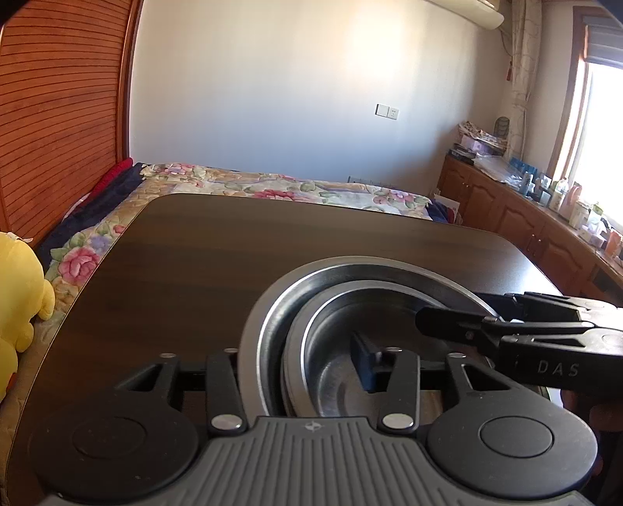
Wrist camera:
Report the depth value at the spot at pixel (417, 212). Use a full sentence. Answer: The picture puts the spot at pixel (417, 212) at a depth of 126 centimetres.
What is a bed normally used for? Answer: Sleeping and resting
In this picture, how far from the camera is the floral bedspread @ (272, 187)? Use a full sentence. Answer: From where the picture was taken, the floral bedspread @ (272, 187) is about 120 centimetres away.
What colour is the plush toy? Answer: The plush toy is yellow.
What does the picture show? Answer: A black gripper is held over nested steel bowls on a dark table, with a flower-patterned bed, a yellow plush toy and wooden cabinets by a window in the room behind.
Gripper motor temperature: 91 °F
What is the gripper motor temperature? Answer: The gripper motor temperature is 91 °F.
